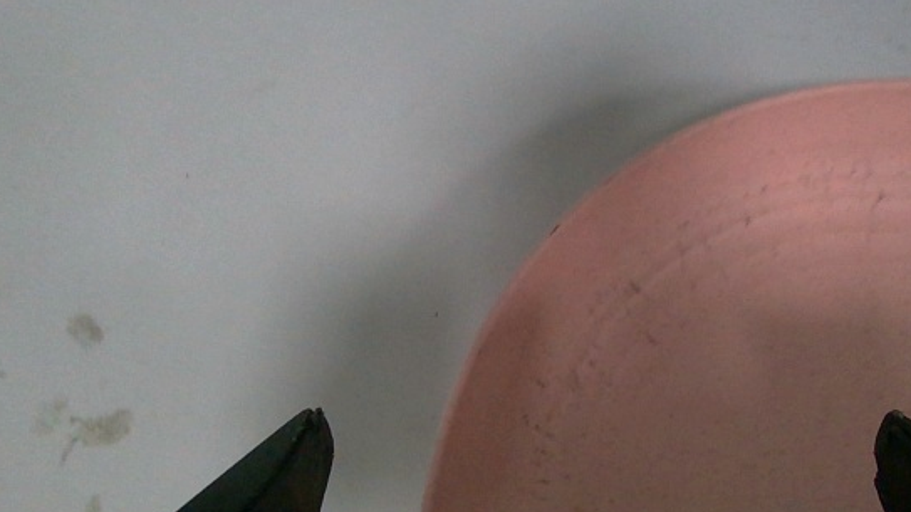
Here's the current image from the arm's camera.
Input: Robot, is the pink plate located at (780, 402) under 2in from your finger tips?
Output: No
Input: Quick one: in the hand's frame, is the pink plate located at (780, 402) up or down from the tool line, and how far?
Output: Down by 1.7in
